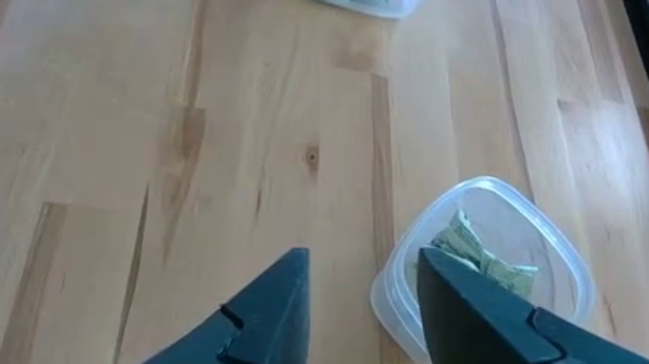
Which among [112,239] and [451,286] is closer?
[451,286]

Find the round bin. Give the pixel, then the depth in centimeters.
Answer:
[530,242], 22.7 centimeters

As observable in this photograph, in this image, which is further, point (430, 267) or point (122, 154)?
point (122, 154)

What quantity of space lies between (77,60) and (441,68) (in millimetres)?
222

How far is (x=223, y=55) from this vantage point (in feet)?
0.92

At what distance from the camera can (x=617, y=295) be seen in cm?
28.3

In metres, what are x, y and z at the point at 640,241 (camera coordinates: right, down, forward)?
(0.207, 0.039, 0.308)

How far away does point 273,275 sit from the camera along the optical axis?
3.52 inches

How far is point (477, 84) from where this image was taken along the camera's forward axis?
0.33 meters

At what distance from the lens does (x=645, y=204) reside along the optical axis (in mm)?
324

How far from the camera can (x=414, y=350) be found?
0.23m

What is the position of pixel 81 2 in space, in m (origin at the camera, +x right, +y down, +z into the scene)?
(-0.135, -0.100, 0.268)

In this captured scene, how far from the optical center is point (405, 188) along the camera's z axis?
0.901ft

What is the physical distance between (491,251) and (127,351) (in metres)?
0.17

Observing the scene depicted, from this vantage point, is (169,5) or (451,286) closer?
(451,286)

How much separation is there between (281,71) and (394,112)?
0.07 meters

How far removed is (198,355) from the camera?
6.0cm

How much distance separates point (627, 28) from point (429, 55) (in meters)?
0.22
